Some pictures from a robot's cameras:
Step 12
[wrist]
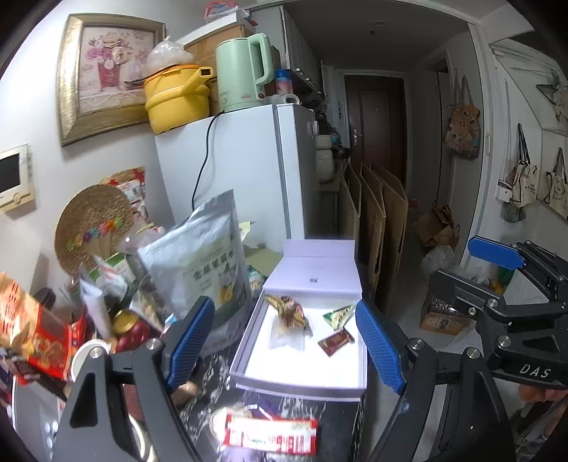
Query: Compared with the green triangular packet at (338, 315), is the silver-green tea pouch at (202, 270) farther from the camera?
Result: nope
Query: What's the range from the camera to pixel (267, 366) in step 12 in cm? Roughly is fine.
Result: Pixel (267, 366) in step 12 sits about 36 centimetres away.
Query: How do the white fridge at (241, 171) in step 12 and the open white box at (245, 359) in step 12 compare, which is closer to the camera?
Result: The open white box is closer to the camera.
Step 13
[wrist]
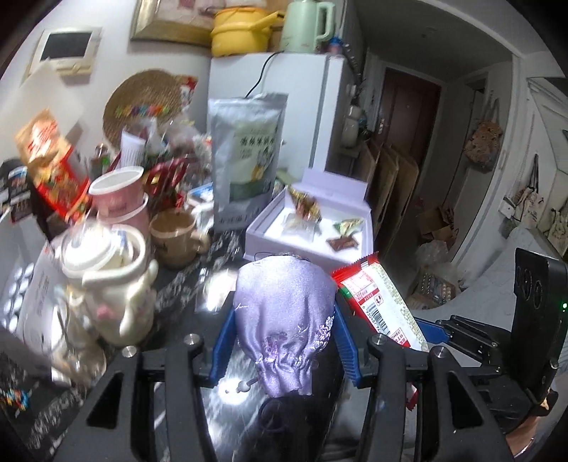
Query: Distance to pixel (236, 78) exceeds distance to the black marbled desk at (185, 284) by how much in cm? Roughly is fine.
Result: The gap is 29 centimetres.
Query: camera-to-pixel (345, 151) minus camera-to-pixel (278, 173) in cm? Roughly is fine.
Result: I'd say 62 centimetres.
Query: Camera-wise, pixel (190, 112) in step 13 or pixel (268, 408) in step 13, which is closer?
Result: It looks like pixel (268, 408) in step 13 is nearer.
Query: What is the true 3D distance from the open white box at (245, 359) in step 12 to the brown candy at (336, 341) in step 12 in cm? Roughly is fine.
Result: Roughly 18 centimetres.
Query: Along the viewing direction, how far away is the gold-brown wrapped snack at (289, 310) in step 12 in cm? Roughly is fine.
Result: About 39 centimetres from the camera.
